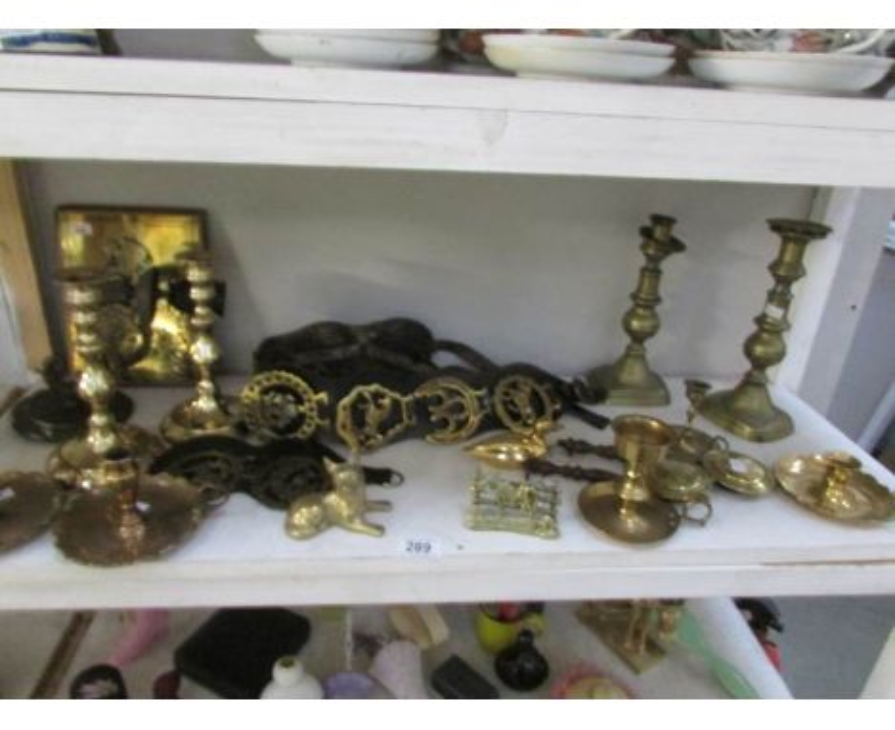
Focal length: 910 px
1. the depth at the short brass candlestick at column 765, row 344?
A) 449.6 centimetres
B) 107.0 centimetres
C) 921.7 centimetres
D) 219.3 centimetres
B)
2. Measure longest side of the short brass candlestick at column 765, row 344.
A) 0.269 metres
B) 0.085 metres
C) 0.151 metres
A)
